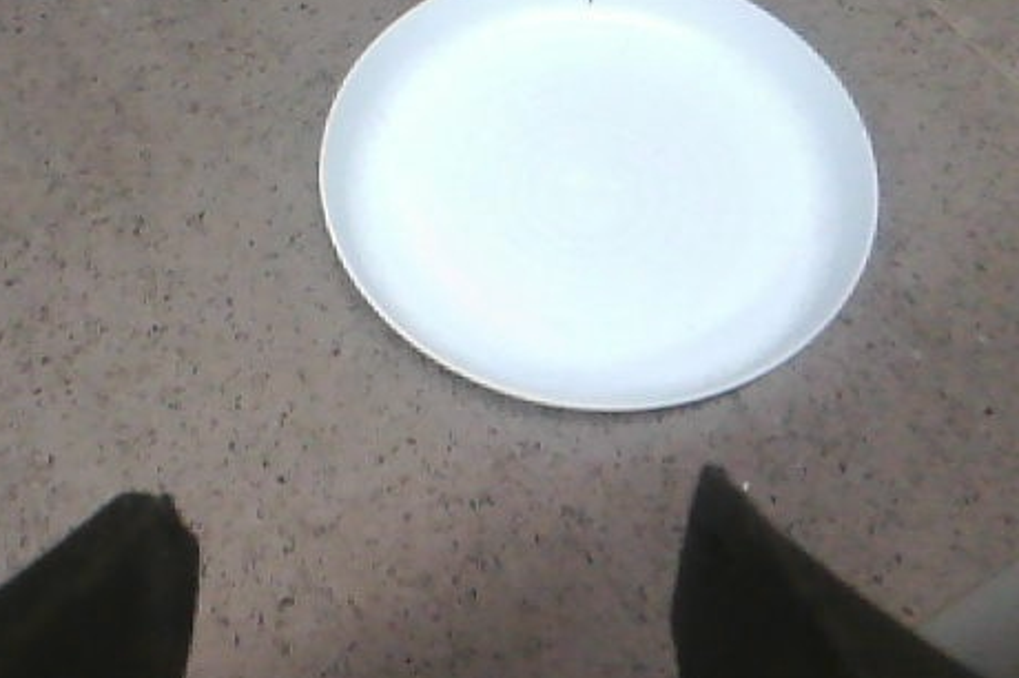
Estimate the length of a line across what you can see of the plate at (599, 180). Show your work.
Real size ≈ 17.9 cm
Edge pixels: (322, 185), (876, 185)
Size in the image = 876 − 322 = 554 px
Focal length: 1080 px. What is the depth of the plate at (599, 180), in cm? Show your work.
Depth = focal length × real size ÷ size in the image = 1080 × 17.9 ÷ 554 = 34.9 cm
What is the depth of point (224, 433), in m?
0.333
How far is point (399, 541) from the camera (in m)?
0.316
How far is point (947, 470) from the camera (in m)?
0.321
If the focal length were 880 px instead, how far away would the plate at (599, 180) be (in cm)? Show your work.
Depth = focal length × real size ÷ size in the image = 880 × 17.9 ÷ 554 = 28.4 cm
